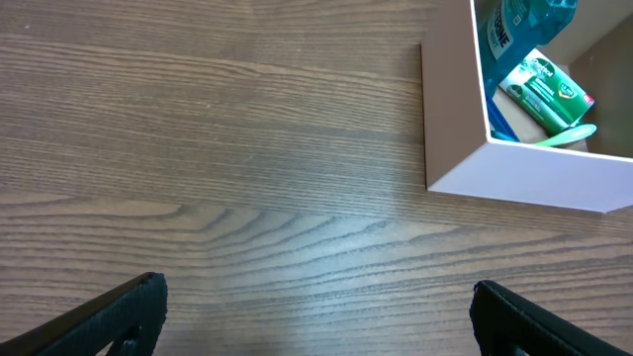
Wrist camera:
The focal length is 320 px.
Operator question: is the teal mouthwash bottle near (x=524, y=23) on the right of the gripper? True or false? true
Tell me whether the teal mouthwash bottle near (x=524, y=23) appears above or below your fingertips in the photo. above
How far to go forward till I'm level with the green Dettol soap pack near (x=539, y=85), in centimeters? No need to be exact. 27 centimeters
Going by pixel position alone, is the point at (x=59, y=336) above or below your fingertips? below
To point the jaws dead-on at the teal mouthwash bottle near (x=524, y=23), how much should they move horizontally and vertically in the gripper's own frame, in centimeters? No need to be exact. 16 centimeters right / 7 centimeters up
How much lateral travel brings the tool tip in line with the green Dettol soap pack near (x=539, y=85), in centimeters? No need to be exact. 23 centimeters right
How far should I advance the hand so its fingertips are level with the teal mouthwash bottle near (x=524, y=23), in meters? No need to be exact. 0.20 meters
